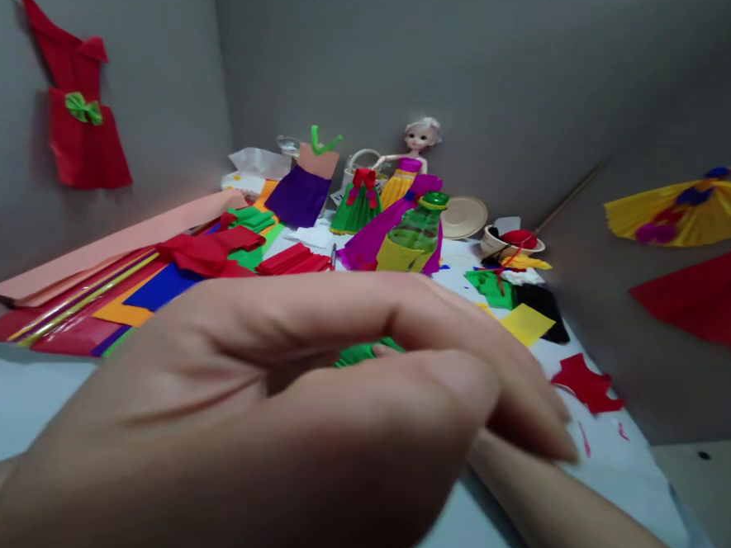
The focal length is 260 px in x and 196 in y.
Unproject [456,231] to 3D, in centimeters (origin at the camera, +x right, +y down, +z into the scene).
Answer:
(23.3, -14.4, 68.0)

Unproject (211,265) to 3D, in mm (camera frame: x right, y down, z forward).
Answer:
(-227, -16, 364)

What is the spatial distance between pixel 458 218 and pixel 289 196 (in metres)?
0.41

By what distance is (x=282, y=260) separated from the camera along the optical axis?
42.8 cm

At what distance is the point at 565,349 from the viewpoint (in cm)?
43.7

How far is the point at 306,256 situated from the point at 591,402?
19.71 inches

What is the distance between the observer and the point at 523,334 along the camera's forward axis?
1.450 ft

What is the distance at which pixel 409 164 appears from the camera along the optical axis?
521mm

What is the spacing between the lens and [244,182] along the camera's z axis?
59.2 centimetres

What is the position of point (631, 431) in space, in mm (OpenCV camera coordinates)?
(327, 260, 342)

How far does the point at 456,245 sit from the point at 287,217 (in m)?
0.43

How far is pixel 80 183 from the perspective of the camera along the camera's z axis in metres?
0.29

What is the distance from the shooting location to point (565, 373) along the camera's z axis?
1.265 feet

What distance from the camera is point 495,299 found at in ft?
1.66

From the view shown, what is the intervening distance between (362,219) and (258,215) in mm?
226

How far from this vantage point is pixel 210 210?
1.557 feet

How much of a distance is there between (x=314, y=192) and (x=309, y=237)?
119 millimetres
